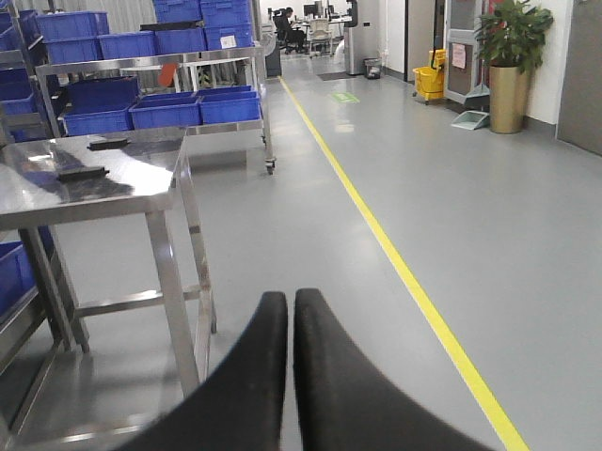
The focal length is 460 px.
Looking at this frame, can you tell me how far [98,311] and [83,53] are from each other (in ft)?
6.822

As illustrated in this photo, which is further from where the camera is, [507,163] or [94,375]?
[507,163]

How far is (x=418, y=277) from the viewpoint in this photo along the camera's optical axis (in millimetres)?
1927

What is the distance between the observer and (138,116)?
316.5 centimetres

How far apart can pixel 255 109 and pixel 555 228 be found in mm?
1968

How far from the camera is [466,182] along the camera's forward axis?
2.847m

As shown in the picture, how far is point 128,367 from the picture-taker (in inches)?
61.33

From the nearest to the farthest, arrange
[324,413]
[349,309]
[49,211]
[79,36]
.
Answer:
[324,413] → [49,211] → [349,309] → [79,36]

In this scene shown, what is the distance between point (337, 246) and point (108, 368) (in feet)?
3.687

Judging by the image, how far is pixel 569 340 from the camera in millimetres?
1515

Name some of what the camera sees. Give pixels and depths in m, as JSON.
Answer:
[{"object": "shiny stainless-steel tabletop", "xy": [38, 188], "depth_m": 0.996}]

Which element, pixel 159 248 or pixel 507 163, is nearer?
pixel 159 248

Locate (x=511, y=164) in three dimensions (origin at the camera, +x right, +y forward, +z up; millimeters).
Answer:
(1429, 3067, 267)

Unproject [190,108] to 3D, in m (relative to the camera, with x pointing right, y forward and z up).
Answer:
(-0.708, 3.165, 0.664)

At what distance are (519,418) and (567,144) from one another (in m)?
2.711

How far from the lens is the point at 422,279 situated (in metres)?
1.910

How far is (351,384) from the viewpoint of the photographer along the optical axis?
78 millimetres

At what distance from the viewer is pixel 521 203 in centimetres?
250.8
